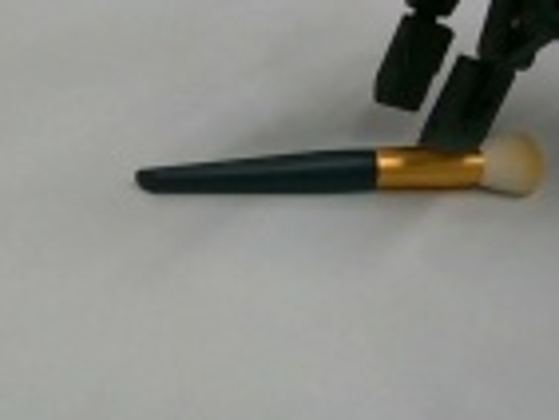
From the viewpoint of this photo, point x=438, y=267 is three hundred thirty-four millimetres away.
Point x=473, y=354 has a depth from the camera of two hundred ninety-nine millimetres.
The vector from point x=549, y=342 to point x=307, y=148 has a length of one hundred thirty-eight millimetres.
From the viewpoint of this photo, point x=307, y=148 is three hundred ninety-one millimetres away.
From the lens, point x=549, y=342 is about three hundred eight millimetres away.
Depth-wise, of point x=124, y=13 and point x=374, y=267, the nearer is point x=374, y=267.
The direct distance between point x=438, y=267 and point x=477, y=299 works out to twenty-one millimetres.
